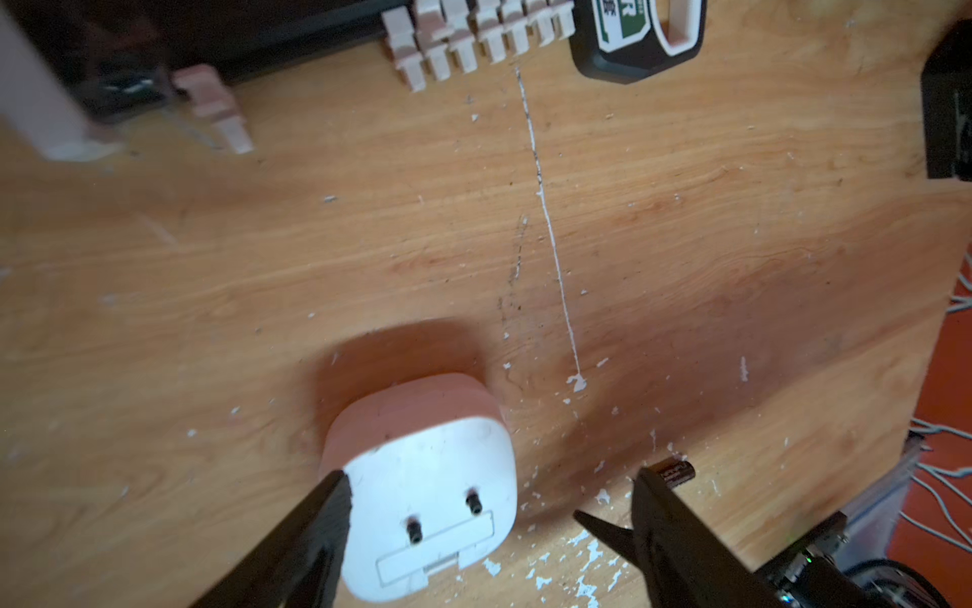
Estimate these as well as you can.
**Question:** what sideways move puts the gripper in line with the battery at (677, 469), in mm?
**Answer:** Right by 154 mm.

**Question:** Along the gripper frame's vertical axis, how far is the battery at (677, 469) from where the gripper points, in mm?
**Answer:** Down by 160 mm.

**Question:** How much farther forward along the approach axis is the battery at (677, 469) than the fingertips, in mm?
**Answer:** Around 128 mm.

